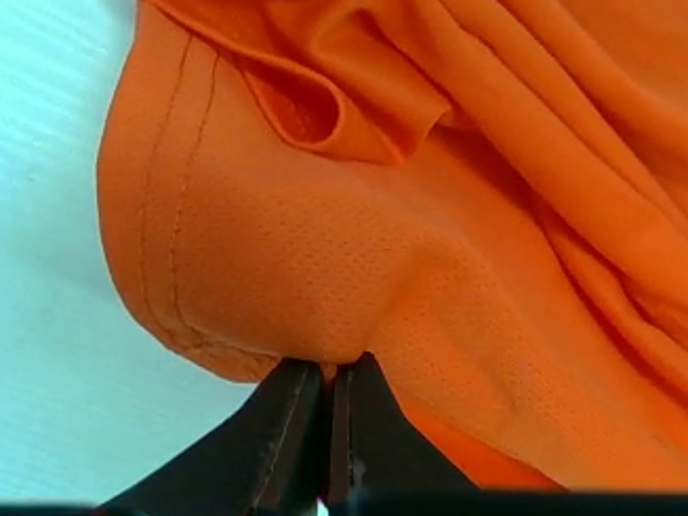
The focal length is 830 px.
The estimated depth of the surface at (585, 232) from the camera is 0.246 m.
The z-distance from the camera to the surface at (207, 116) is 0.199 m.
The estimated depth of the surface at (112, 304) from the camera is 0.223 m.
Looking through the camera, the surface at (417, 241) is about 0.202 m away.
